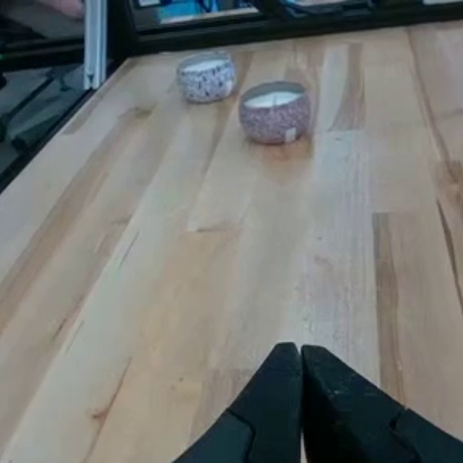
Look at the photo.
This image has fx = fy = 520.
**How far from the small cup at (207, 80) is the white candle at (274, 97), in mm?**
Approximately 119 mm

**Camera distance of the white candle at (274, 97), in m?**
Approximately 0.444 m

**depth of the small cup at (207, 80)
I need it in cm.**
Approximately 53.0 cm

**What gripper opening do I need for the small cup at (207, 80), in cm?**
Approximately 6.0 cm

